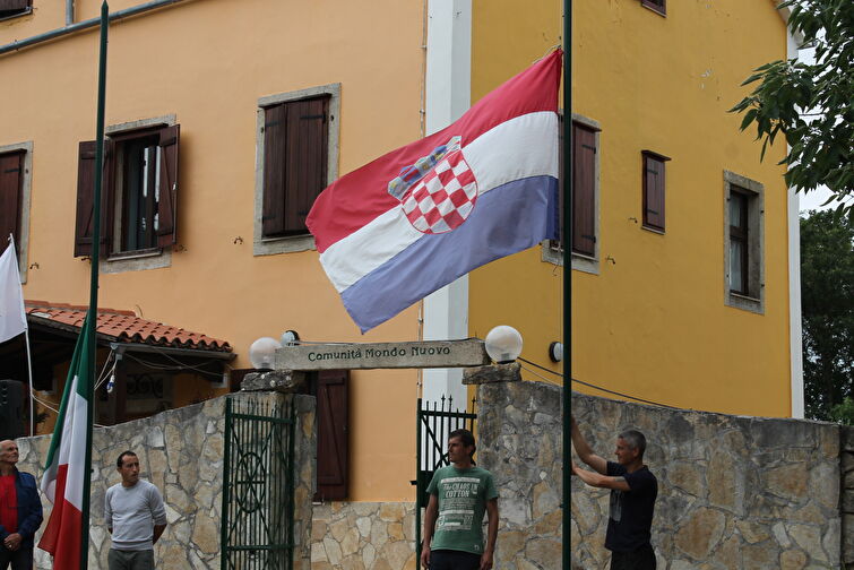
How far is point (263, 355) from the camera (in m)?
12.383
